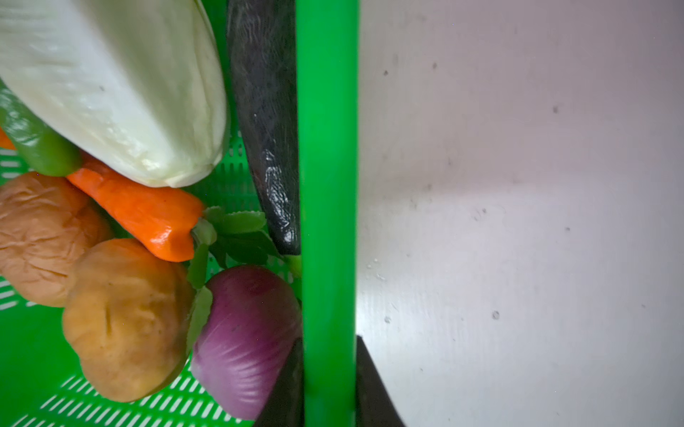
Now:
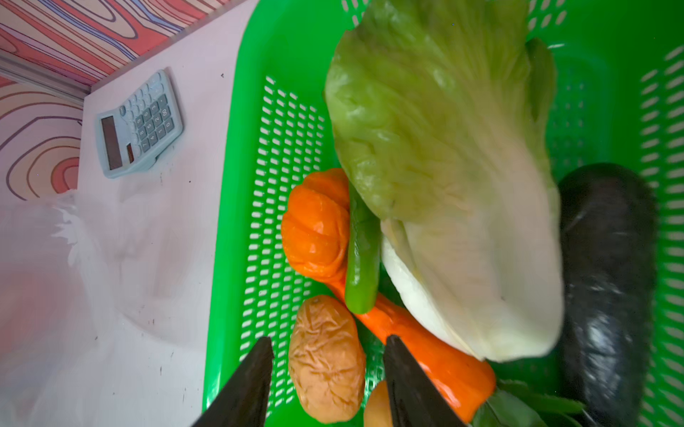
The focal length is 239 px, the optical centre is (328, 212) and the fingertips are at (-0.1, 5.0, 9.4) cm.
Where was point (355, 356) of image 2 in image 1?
[60, 223]
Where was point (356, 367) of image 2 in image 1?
[65, 234]
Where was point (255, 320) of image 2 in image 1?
out of view
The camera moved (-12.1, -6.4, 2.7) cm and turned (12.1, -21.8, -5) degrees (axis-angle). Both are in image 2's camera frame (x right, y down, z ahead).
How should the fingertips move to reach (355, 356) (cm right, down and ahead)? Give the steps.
In image 1: (60, 223)
Lens distortion: small
With the camera's turn undone = (60, 223) rotated by (-12.1, 21.8, 5) degrees = (204, 251)
Parallax in x = 204 - 355 = -151 px
Pixels from centre = 204 - 328 = -124 px
Depth = (focal length * move right - pixels from centre * move ahead) / parallax = (239 * (-12.1) - (-124) * 2.7) / (-151) = (-2891.9 - (-334.8)) / (-151) = -2557.1 / (-151) = 16.9 cm
Right of the camera ~ 2.0 cm
Down from the camera ~ 9.6 cm
Offset = (right, down, depth) - fingertips = (2.0, 9.6, 16.9) - (-0.1, 5.0, 9.4) = (2.1, 4.6, 7.5) cm
Between the fingers? no
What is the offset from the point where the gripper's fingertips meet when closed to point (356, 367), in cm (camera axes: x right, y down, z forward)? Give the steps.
In image 1: (65, 234)
Lens distortion: small
With the camera's turn undone = (65, 234) rotated by (-12.1, 21.8, 5) degrees = (205, 260)
Parallax in x = 205 - 356 = -151 px
Pixels from centre = 205 - 328 = -123 px
Depth = (focal length * move right - pixels from centre * move ahead) / parallax = (239 * (-12.1) - (-123) * 2.7) / (-151) = (-2891.9 - (-332.1)) / (-151) = -2559.8 / (-151) = 17.0 cm
Right of the camera ~ 2.0 cm
Down from the camera ~ 10.3 cm
Offset = (right, down, depth) - fingertips = (2.0, 10.3, 17.0) - (-0.1, 5.0, 9.4) = (2.1, 5.3, 7.6) cm
Between the fingers? no
